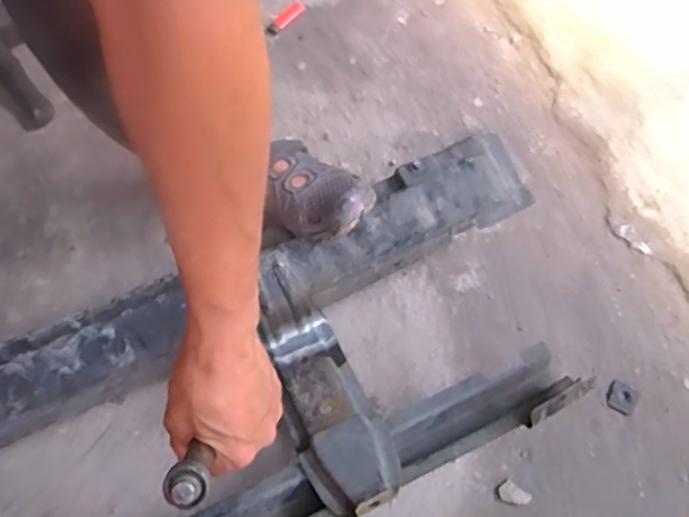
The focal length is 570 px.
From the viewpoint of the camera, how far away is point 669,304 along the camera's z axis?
742 millimetres

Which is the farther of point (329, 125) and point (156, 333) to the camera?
point (329, 125)

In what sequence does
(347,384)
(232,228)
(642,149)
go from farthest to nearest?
1. (642,149)
2. (347,384)
3. (232,228)

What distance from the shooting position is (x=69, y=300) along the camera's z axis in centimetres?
74.3

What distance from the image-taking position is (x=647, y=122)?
84.4 centimetres

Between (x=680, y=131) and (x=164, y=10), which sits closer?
(x=164, y=10)

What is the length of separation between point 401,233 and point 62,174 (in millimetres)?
507

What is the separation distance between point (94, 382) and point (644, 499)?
0.63 meters

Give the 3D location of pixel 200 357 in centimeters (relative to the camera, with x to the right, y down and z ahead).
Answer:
(-9.4, 6.4, 36.8)

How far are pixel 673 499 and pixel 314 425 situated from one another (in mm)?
413

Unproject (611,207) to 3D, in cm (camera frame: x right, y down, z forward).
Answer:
(37.7, -7.2, 80.2)

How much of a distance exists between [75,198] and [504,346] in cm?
62.2

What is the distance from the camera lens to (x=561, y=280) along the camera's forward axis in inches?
29.85

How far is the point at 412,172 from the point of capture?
2.349 ft

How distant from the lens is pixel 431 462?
54.6 centimetres

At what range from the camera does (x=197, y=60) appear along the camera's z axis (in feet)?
0.82

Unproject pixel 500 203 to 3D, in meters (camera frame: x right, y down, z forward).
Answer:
(0.191, -0.067, 0.696)

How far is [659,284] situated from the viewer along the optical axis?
753mm

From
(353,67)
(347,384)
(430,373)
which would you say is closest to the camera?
(347,384)

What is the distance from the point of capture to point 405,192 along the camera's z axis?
0.71 meters

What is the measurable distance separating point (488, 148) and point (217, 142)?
20.45 inches

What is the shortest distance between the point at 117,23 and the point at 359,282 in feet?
1.56

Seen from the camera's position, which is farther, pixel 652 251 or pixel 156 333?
pixel 652 251
